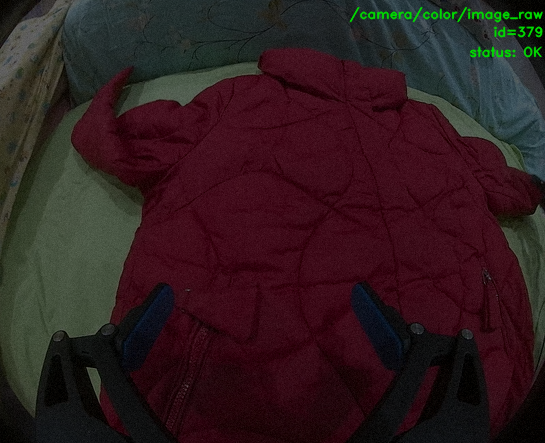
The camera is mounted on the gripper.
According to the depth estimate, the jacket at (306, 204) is 6.8 inches from the camera.
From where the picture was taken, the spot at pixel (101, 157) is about 6.8 inches away.
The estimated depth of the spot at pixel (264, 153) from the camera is 7.8 inches.
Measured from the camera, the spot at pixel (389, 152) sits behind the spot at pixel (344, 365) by 4.1 inches.
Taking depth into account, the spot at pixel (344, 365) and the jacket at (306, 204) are 5.1 inches apart.
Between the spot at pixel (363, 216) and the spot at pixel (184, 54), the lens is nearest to the spot at pixel (363, 216).
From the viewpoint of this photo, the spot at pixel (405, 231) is 6.5 inches away.
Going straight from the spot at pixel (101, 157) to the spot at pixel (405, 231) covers 12.6 inches.
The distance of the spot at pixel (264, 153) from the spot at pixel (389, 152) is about 6.2 inches.
